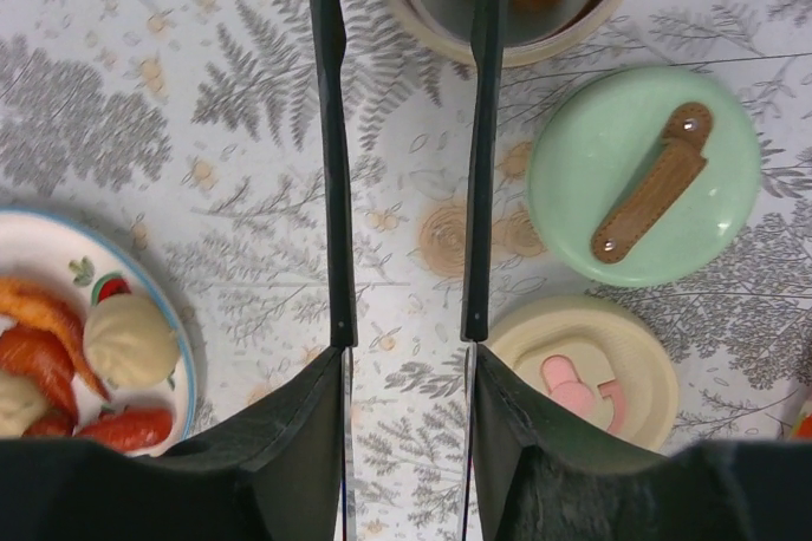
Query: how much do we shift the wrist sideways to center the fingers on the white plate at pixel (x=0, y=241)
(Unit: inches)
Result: left by 10.3 inches
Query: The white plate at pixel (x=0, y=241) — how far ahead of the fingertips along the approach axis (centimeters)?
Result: 14.8 centimeters
